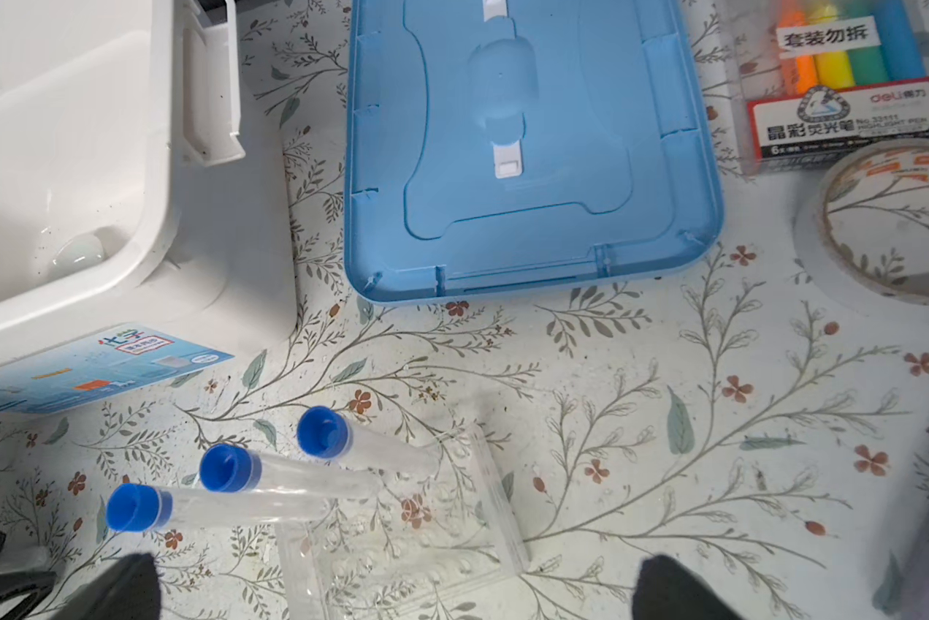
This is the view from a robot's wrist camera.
Q1. After spinning the image half a turn, is the tape roll near column 927, row 224 on the left-hand side?
A1. Yes.

Q2. In a sideways sweep starting at the far right edge of the camera view, does the gripper line up with the marker pack near column 845, row 66 before or after its current spot?
A2. Before.

Q3. Is the marker pack near column 845, row 66 lost if only the right half of the frame is kept?
A3. No.

Q4. If the image is split into two equal columns numbered 0 and 1 from the left, which holds the tape roll near column 927, row 224, column 0 or column 1?
A4. Column 1.

